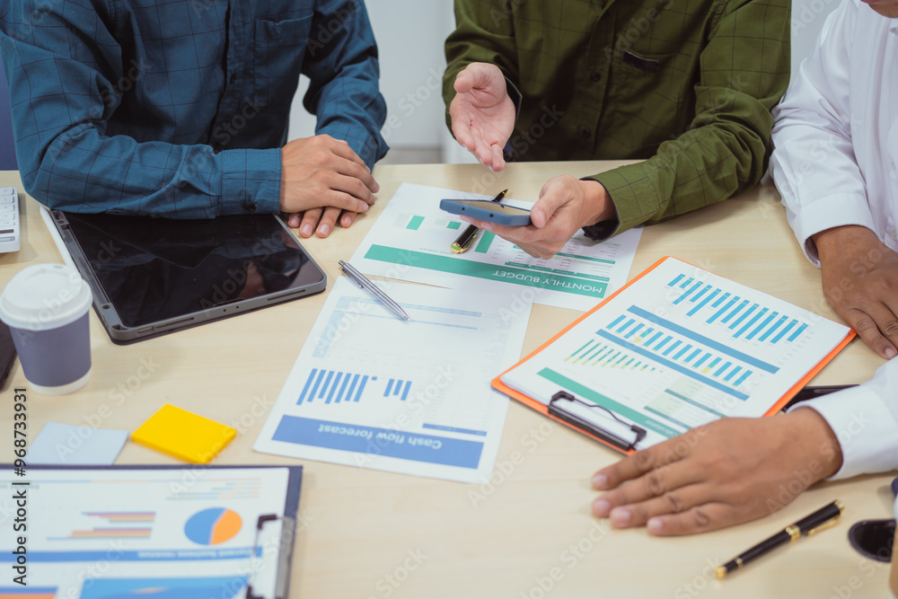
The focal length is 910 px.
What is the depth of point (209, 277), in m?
1.005
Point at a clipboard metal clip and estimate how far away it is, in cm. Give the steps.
Location: (591, 427)
Edge pixels: (550, 400), (638, 442)
Span in the image = sqrt((638 - 550)^2 + (442 - 400)^2) = 98 px
Actual span: about 9.0 cm
Depth = focal length * actual span / span in the image = 910 * 9.0 / 98 = 83.6 cm
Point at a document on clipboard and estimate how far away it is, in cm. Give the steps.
Location: (673, 356)
Edge pixels: (495, 386), (850, 330)
Span in the image = sqrt((850 - 495)^2 + (386 - 330)^2) = 359 px
Actual span: about 36.3 cm
Depth = focal length * actual span / span in the image = 910 * 36.3 / 359 = 92.0 cm
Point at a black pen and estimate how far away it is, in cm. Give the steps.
Location: (785, 536)
Edge pixels: (715, 572), (843, 506)
Span in the image = sqrt((843 - 715)^2 + (572 - 506)^2) = 144 px
Actual span: about 12.0 cm
Depth = focal length * actual span / span in the image = 910 * 12.0 / 144 = 75.8 cm
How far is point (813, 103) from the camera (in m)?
1.209
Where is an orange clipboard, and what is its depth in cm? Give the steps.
Location: (594, 436)
Edge pixels: (492, 380), (856, 334)
Span in the image = sqrt((856 - 492)^2 + (380 - 334)^2) = 367 px
Actual span: about 35.4 cm
Depth = focal length * actual span / span in the image = 910 * 35.4 / 367 = 87.8 cm
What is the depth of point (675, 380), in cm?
89.2
